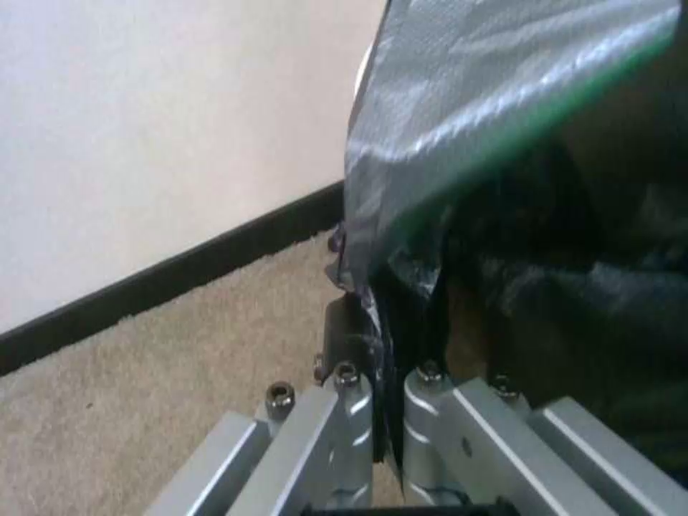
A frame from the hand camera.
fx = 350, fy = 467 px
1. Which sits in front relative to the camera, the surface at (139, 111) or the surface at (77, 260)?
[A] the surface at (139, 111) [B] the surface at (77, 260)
A
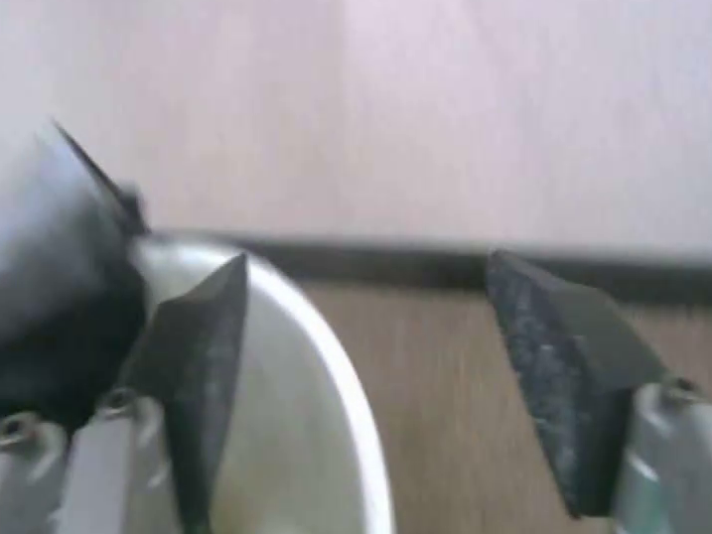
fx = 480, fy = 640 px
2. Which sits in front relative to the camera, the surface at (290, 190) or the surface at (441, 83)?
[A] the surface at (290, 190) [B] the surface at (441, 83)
B
